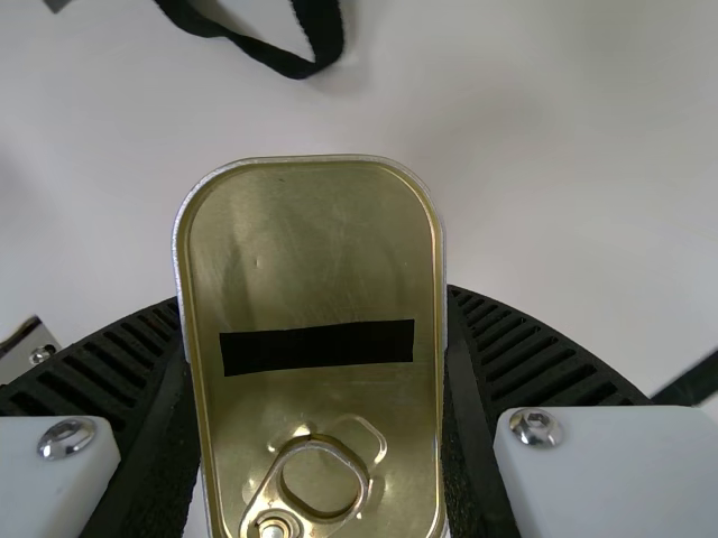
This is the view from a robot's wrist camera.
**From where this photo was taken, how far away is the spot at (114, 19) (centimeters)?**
25

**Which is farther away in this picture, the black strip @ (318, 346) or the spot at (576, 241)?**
spot at (576, 241)

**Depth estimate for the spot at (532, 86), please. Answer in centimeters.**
24

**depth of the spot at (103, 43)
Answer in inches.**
10

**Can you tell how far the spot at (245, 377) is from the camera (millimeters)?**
92

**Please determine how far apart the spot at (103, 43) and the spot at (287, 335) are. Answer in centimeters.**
26

